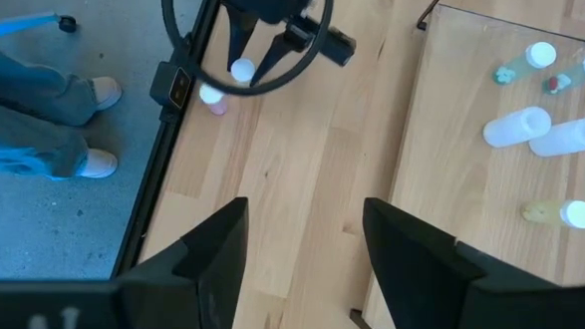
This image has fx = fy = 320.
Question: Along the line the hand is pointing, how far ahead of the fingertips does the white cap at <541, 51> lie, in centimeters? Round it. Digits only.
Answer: 26

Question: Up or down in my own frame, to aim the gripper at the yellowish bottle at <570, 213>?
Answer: down

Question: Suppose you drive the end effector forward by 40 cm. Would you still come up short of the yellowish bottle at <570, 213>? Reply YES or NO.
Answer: NO

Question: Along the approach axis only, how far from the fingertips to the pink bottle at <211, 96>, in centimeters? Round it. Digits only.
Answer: 28

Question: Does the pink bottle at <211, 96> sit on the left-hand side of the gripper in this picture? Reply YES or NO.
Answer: YES

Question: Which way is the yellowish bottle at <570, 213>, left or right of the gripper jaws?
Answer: right

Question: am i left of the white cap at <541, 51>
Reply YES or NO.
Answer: YES

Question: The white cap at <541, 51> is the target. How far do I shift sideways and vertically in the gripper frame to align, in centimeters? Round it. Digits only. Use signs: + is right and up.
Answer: [27, 4]

